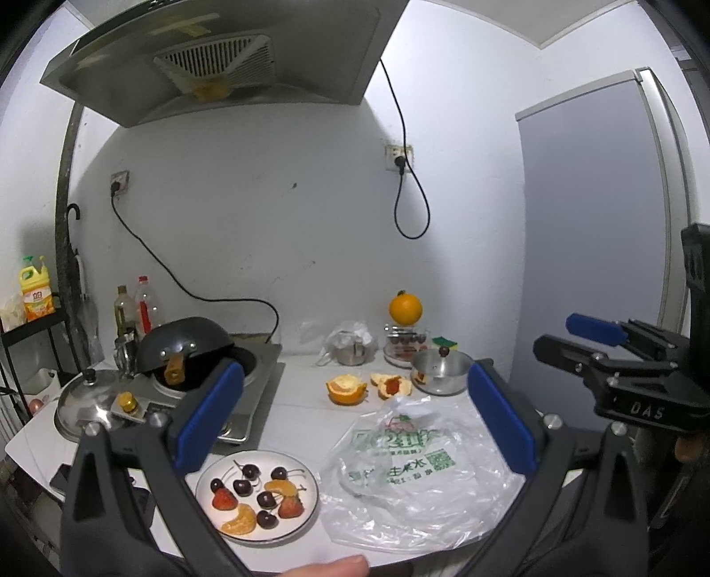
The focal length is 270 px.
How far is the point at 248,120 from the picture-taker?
71.1cm

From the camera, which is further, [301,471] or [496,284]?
[496,284]

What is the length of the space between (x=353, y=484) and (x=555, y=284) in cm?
68.4

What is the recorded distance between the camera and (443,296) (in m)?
0.910

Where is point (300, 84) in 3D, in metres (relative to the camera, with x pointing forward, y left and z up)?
(0.661, 0.165, 0.627)

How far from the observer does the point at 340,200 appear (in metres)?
0.804

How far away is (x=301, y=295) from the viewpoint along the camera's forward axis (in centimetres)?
83.2

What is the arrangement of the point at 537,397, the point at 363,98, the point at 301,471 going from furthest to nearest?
the point at 363,98 > the point at 537,397 > the point at 301,471

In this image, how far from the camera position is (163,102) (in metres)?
0.591

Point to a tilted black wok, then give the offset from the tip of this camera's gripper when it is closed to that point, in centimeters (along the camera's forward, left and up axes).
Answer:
(186, 344), offset (40.0, 38.3, -9.8)

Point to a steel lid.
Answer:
[87,399]

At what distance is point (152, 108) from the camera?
591 mm

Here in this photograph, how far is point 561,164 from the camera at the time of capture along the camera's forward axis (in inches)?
20.01

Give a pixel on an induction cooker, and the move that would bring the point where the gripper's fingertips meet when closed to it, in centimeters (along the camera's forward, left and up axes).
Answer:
(253,376), offset (40.4, 21.4, -15.9)

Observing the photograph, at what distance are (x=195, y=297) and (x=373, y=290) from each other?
57.9 cm

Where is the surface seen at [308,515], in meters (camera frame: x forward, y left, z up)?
(0.258, 0.059, -0.300)

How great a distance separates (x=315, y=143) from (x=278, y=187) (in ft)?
0.602

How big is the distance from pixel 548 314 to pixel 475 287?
331 mm

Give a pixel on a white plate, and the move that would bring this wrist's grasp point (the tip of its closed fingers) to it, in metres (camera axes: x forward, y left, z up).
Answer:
[307, 518], offset (0.122, 0.060, -0.266)

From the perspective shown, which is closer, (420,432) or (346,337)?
(420,432)

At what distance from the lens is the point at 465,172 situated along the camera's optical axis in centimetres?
85.2
